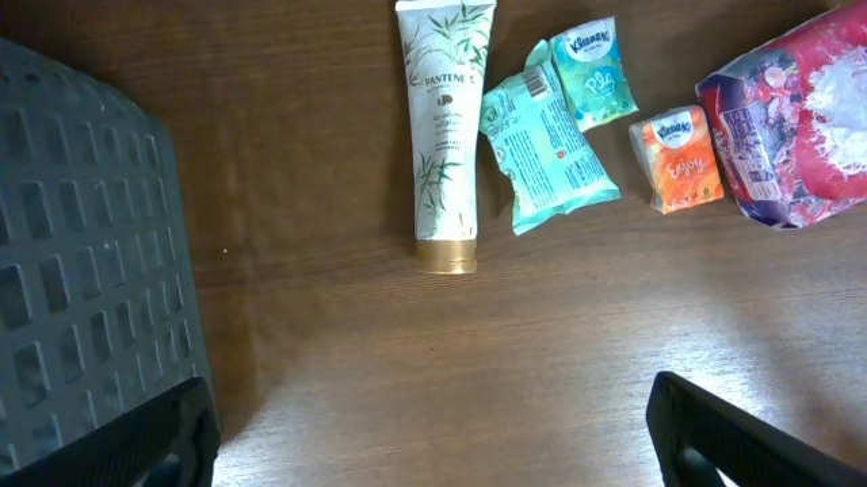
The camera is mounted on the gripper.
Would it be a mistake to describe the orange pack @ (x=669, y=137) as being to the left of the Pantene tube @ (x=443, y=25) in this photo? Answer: yes
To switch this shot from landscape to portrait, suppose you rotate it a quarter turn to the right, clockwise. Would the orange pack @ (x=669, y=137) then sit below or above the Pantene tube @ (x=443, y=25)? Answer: below
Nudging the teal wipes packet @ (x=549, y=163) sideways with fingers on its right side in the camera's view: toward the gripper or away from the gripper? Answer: toward the gripper
